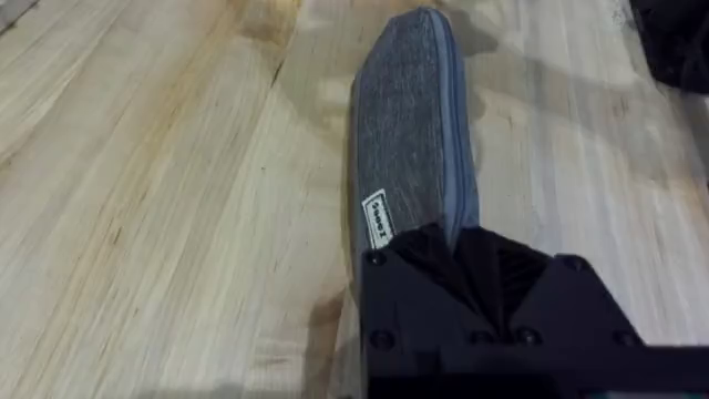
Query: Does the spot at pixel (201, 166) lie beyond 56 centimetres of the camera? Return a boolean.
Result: False
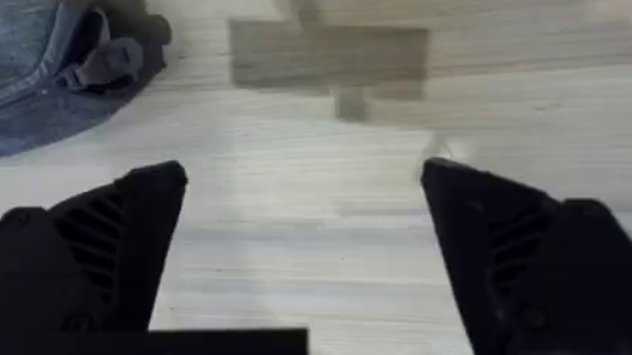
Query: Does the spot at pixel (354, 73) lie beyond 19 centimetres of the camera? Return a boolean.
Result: True
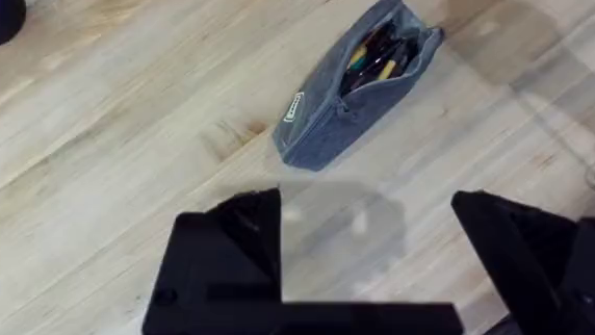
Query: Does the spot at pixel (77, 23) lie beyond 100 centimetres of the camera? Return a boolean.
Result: False
